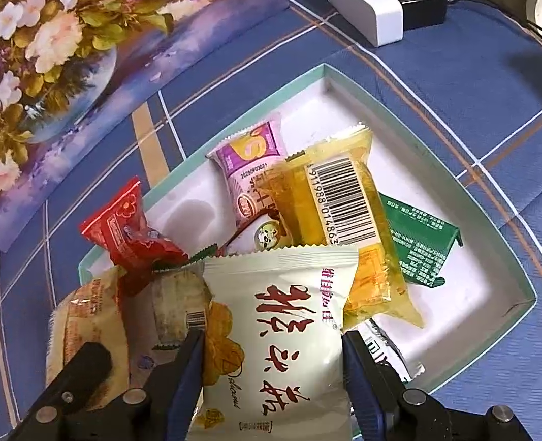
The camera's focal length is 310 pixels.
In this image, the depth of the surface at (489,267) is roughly 16.4 centimeters.
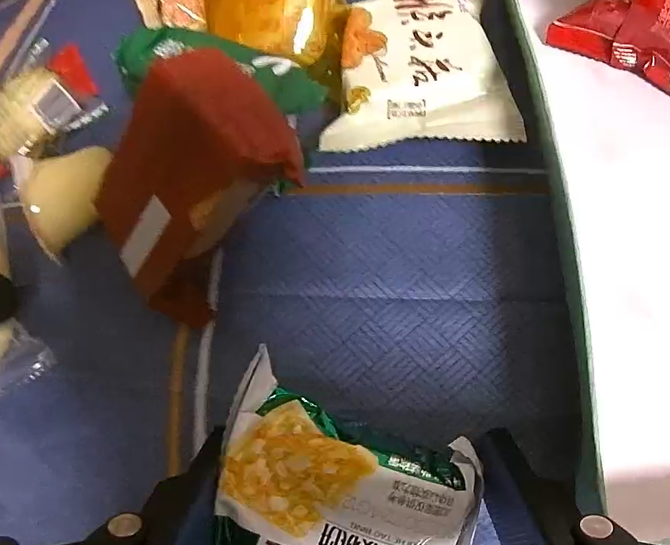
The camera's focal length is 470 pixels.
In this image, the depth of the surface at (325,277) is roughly 14.6 centimeters.
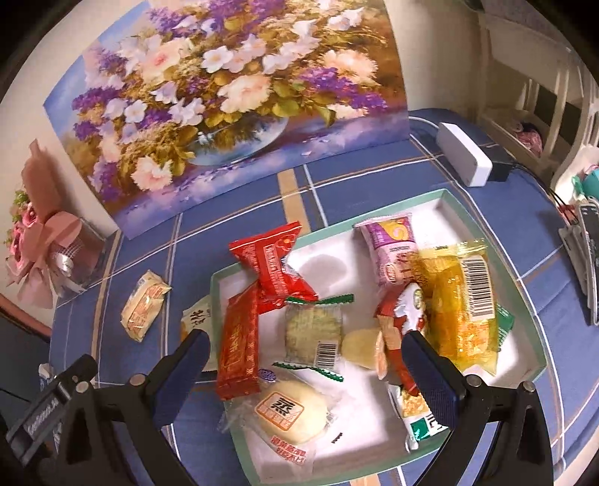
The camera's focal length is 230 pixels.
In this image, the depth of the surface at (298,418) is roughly 14.1 centimeters.
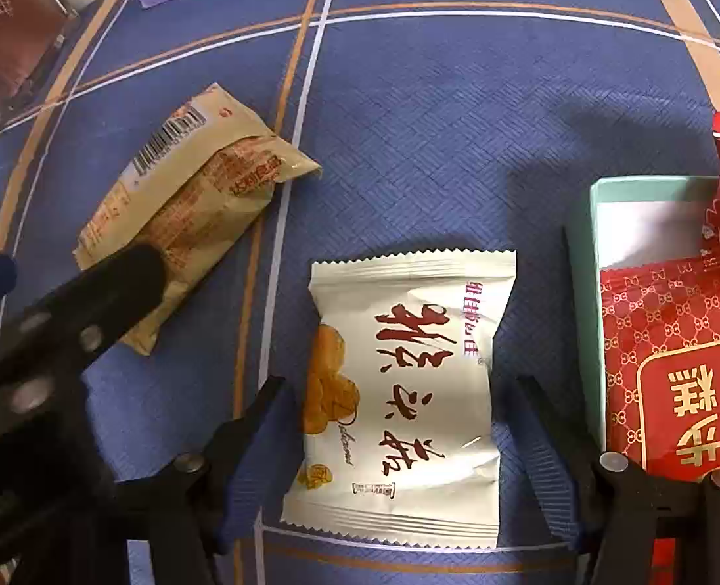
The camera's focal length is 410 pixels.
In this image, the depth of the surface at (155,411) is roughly 14.3 centimeters.
